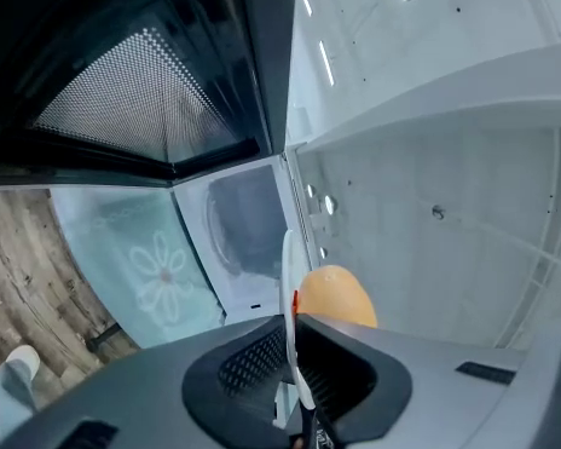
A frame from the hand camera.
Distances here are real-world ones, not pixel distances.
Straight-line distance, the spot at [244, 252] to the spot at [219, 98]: 329 mm.
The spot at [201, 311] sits 358 mm from the camera.
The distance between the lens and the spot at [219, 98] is 130 mm.
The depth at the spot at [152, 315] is 233 mm.
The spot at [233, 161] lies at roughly 312 mm from the camera.
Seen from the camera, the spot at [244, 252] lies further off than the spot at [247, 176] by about 60 mm.
